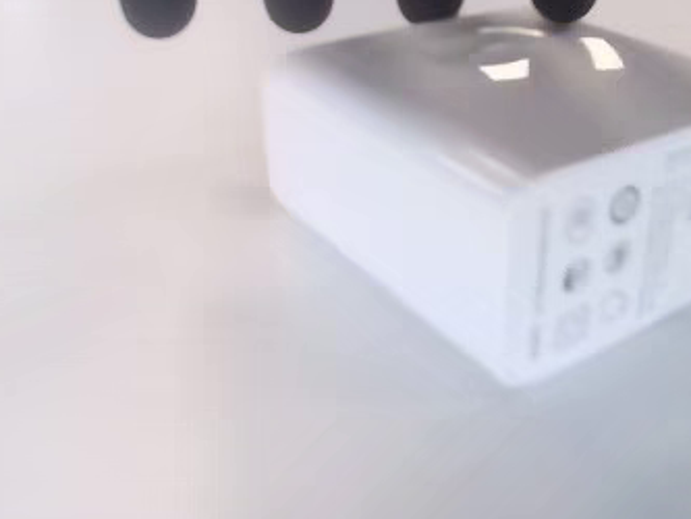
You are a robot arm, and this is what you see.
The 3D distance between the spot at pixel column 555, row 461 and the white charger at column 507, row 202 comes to 29 mm.
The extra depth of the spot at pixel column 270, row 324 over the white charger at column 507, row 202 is 29 mm.
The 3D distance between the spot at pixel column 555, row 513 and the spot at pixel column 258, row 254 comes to 67 mm.
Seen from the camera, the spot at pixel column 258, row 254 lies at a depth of 135 mm.
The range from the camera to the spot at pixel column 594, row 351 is 106 mm.
